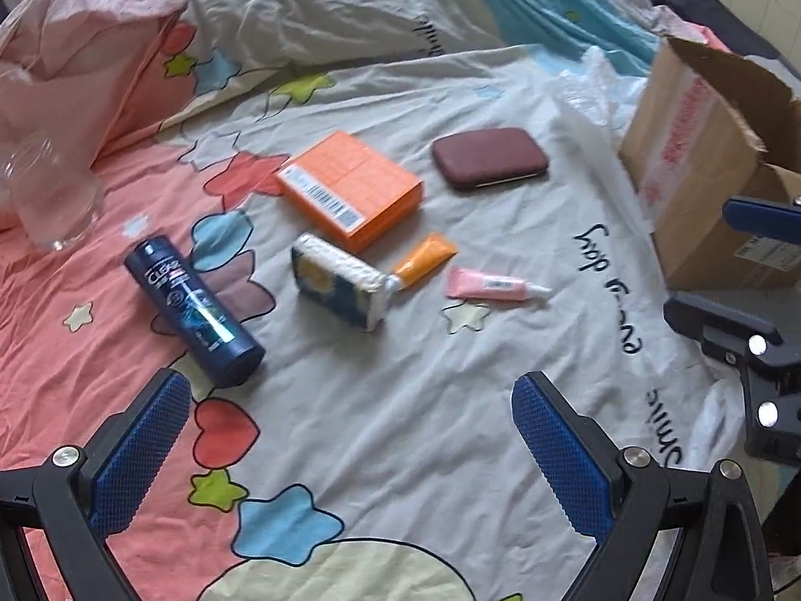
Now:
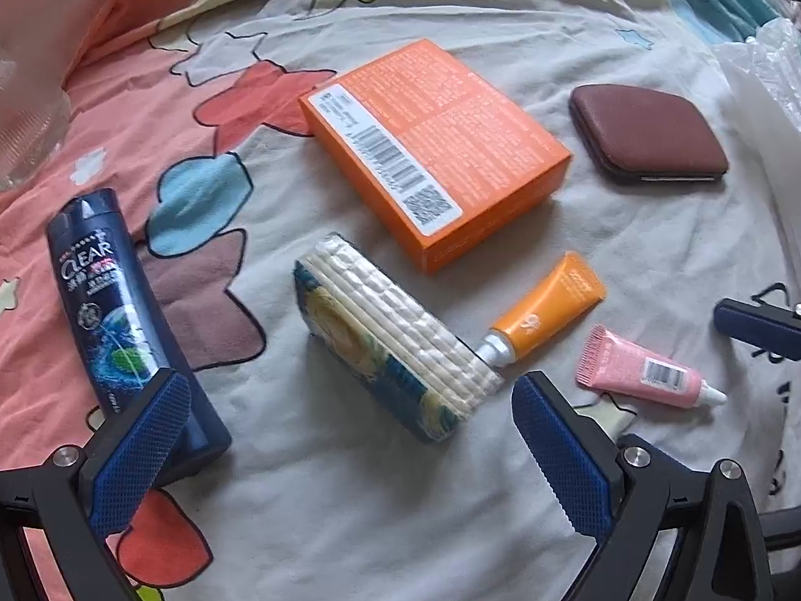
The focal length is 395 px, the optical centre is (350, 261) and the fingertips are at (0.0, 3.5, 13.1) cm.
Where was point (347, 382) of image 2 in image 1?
[322, 312]
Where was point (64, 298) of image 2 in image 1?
[152, 294]
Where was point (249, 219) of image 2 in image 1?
[254, 244]
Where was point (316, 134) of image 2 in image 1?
[285, 193]
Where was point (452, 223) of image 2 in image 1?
[360, 225]
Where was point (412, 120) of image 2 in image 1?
[336, 178]
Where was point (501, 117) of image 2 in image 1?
[383, 169]
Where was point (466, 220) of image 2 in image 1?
[366, 223]
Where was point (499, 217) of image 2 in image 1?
[387, 220]
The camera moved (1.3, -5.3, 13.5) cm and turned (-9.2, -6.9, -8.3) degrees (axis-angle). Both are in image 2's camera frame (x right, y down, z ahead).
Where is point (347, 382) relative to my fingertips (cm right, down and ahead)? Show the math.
In image 1: (322, 312)
Lens distortion: small
Corrected for the turn = (322, 312) rotated by (9.2, 6.9, 8.3) degrees = (367, 247)
Parallax in y = 247 - 382 = -135 px
Pixels from centre = 247 - 261 = -14 px
Depth = (focal length * move down - pixels from centre * move ahead) / parallax = (395 * (-5.3) - (-14) * 13.5) / (-135) = (-2093.5 - (-189)) / (-135) = -1904.5 / (-135) = 14.1 cm
Right of the camera: about -0.1 cm
Down from the camera: about 4.5 cm
Offset = (right, down, depth) - fingertips = (-0.1, 4.5, 14.1) - (0.0, 3.5, 13.1) = (-0.1, 1.0, 1.0) cm
Would closing now pinch that exact spot? maybe
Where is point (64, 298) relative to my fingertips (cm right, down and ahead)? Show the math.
In image 1: (152, 294)
Lens distortion: too large to triangulate
Depth by eye: about 13.4 cm
Right of the camera: about -12.1 cm
Down from the camera: about 1.6 cm
Offset = (right, down, depth) - fingertips = (-12.1, 1.6, 13.4) - (0.0, 3.5, 13.1) = (-12.1, -1.9, 0.3) cm
Would closing now pinch that exact spot? no
